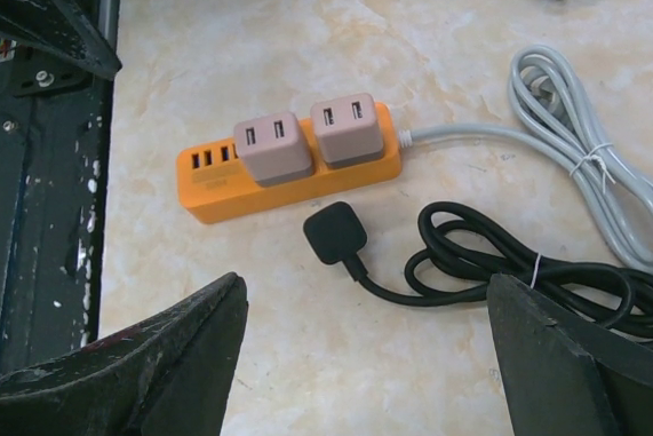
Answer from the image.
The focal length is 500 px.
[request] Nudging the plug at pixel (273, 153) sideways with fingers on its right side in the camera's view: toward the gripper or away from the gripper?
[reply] Away from the gripper.
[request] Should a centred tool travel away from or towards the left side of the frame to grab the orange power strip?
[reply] Towards.
